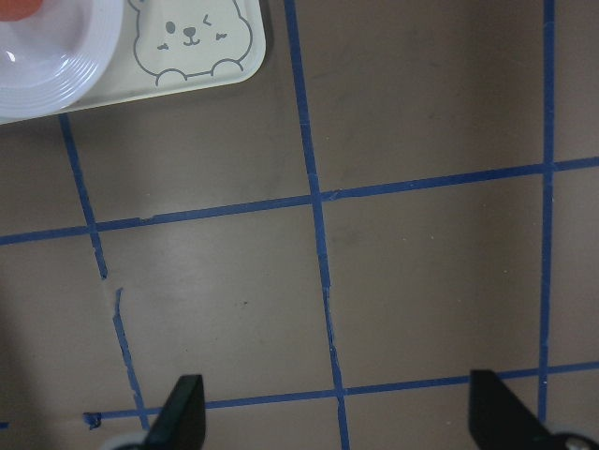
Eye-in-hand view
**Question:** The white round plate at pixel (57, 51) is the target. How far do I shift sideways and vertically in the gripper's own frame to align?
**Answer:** The gripper should go 25.8cm to the left and 20.7cm up.

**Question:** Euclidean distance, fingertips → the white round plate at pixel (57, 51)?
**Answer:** It measures 44.2cm.

